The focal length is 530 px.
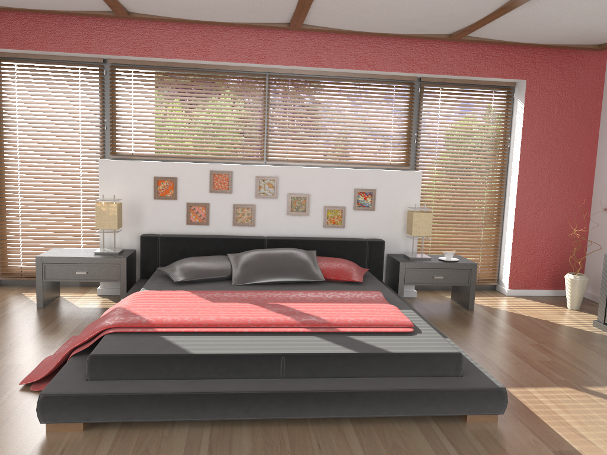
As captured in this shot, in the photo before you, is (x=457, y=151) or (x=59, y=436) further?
(x=457, y=151)

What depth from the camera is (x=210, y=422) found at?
2.50 meters

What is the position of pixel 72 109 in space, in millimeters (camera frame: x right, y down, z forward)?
(-2083, -1064, 4730)

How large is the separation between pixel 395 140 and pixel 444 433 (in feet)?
10.7

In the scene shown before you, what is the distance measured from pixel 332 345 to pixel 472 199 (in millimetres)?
3113

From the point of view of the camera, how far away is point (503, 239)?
5.37 meters

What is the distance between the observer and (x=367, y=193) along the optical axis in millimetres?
4860

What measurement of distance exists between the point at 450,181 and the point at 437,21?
174 centimetres

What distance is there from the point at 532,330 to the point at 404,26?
259 centimetres

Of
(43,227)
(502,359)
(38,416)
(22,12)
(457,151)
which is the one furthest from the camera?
(457,151)

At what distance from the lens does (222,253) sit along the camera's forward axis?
459 cm

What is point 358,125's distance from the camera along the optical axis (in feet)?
16.6

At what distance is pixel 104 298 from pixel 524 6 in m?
4.02

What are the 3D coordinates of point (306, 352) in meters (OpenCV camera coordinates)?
(0.02, 0.62, 2.61)

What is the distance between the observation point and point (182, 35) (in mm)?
4596

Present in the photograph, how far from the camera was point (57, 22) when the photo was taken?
4.47 meters

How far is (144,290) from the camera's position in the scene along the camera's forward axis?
3683 mm

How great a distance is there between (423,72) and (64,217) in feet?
11.7

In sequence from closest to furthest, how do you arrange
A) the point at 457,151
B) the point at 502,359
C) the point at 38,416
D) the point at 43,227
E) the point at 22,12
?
1. the point at 38,416
2. the point at 502,359
3. the point at 22,12
4. the point at 43,227
5. the point at 457,151

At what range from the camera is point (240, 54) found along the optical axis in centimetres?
467

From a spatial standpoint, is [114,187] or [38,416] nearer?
[38,416]

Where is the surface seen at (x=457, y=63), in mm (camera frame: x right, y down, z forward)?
(1435, -1535, 4905)

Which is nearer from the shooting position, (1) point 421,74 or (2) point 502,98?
(1) point 421,74
